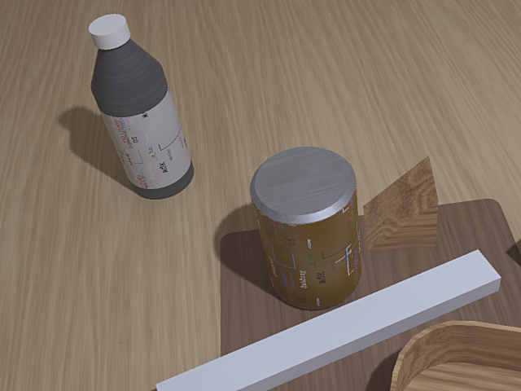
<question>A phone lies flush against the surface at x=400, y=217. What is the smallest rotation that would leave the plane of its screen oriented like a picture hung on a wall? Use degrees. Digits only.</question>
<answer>45</answer>
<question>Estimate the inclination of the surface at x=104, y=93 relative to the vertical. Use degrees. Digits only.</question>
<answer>28</answer>
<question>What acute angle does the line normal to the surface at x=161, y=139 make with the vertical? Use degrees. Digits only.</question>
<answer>90</answer>
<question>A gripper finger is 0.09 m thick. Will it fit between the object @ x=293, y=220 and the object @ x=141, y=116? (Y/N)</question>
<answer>Y</answer>
